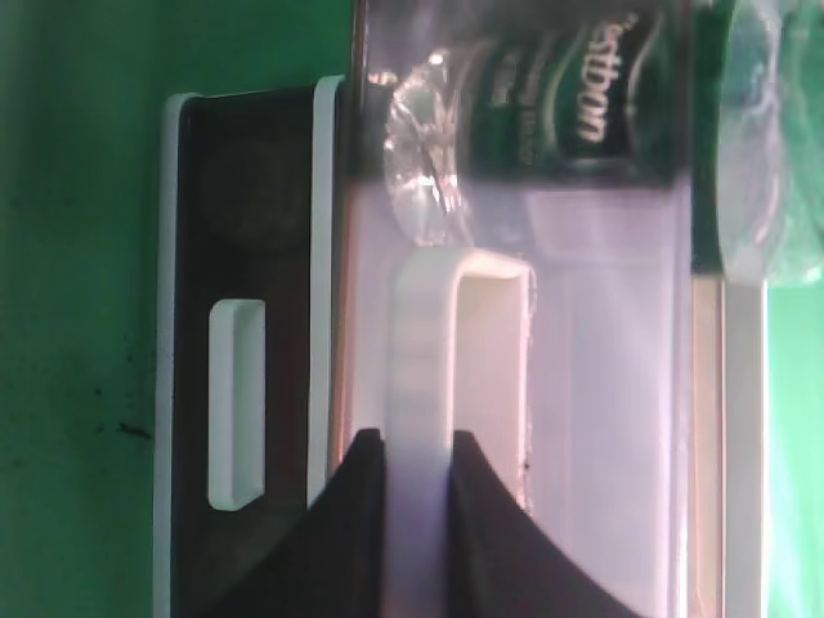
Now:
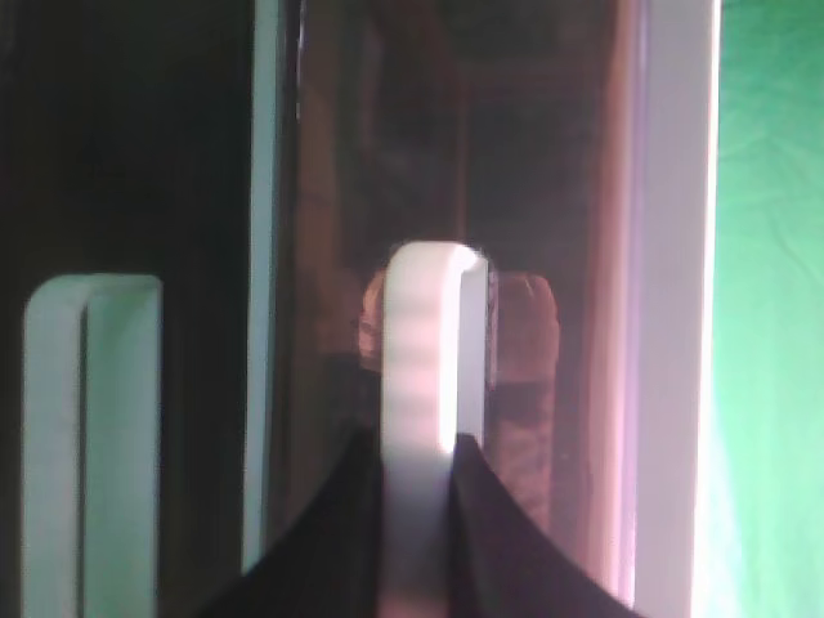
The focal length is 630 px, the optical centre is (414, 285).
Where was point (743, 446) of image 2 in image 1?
[803, 435]
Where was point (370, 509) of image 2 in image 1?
on the gripper
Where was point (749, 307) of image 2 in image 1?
[804, 331]
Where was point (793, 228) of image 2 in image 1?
out of view
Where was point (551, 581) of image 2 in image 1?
on the gripper
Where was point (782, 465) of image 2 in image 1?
out of view
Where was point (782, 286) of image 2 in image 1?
out of view
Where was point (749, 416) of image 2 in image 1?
[807, 413]
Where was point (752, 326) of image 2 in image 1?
[806, 345]
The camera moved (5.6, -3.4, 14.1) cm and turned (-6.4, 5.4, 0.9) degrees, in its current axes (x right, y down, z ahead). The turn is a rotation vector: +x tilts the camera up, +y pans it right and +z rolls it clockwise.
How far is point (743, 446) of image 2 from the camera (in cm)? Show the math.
Same point in image 1: (803, 435)
Lens distortion: small
Without the rotation = (803, 435) rotated by (6.4, -5.4, -0.9) degrees = (721, 351)
Shift in y = 351 - 446 = -95 px
Pixels from centre = 351 - 285 = 66 px
Depth = (focal length * move down - pixels from centre * move ahead) / shift = (630 * (-3.4) - 66 * 14.1) / (-95) = (-2142 - 930.6) / (-95) = -3072.6 / (-95) = 32.3 cm
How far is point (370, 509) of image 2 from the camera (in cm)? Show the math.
Same point in image 1: it moves with the camera, so can't triangulate
Estimated depth ~ 8.7 cm
